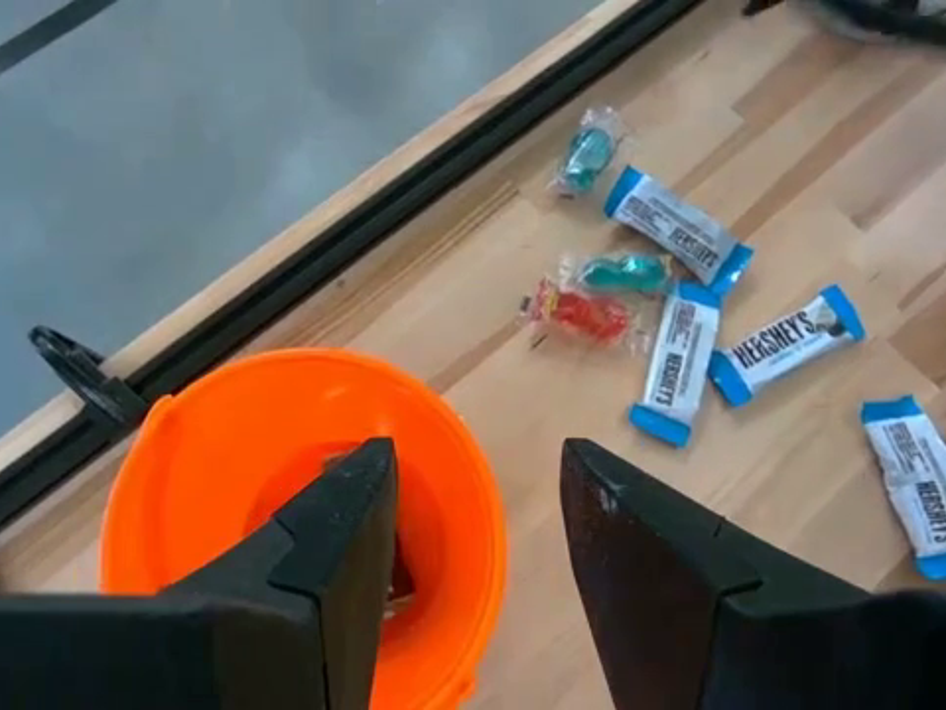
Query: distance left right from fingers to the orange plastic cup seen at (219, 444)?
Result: 0.097m left, approximately.
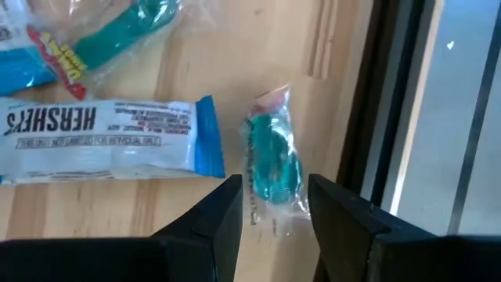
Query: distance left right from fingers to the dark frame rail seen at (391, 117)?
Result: 0.054m right, approximately.
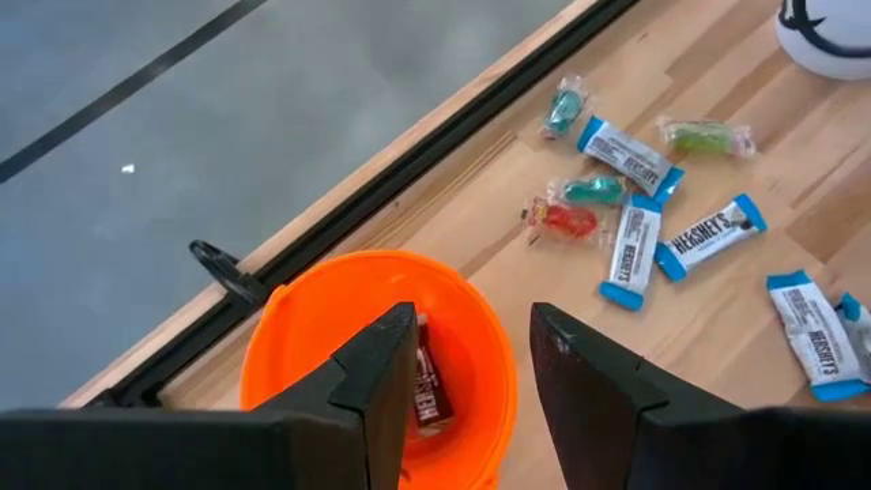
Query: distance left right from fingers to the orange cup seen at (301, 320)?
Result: 0.094m left, approximately.
